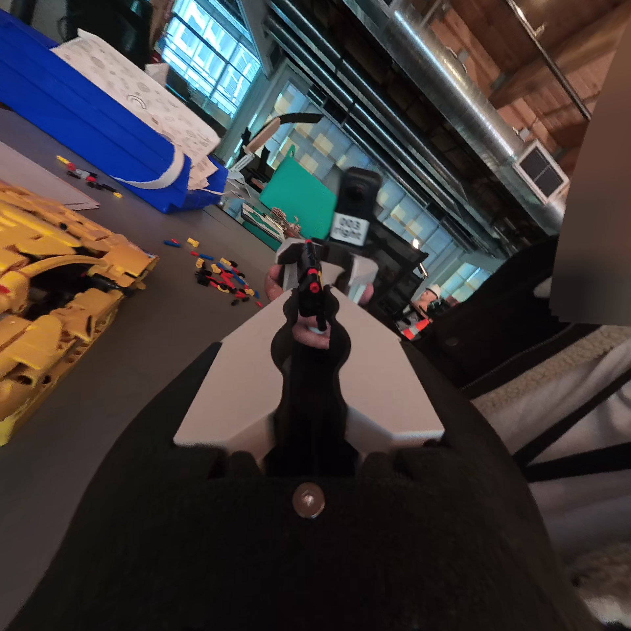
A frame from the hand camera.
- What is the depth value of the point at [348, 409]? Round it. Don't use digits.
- seven centimetres
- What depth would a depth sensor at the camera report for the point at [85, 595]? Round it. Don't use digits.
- four centimetres
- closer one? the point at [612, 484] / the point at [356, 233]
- the point at [612, 484]
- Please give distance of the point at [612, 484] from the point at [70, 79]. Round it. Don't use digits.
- seventy-one centimetres
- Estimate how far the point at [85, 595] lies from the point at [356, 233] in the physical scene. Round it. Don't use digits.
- thirty-one centimetres
